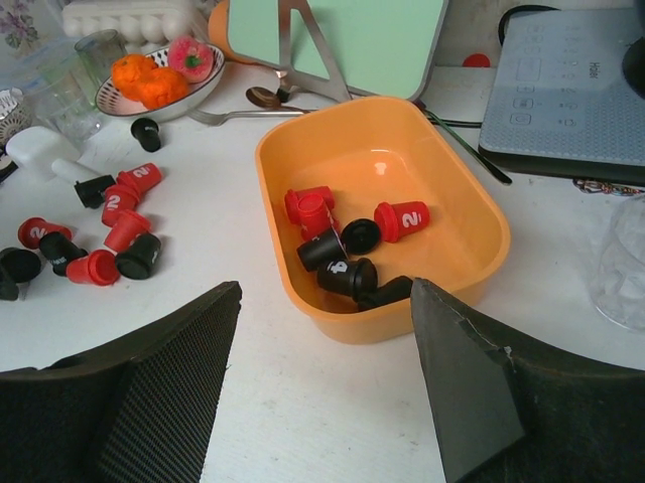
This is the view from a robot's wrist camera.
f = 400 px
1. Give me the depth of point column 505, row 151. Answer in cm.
about 34.5cm
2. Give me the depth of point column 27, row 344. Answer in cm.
about 36.7cm
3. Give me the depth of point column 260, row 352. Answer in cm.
about 31.7cm
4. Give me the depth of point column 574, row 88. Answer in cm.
about 38.0cm
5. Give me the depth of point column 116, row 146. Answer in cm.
about 56.4cm
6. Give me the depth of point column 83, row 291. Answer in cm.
about 39.7cm
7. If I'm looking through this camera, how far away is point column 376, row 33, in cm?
about 41.4cm
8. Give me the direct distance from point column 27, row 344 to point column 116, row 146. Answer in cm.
about 30.7cm
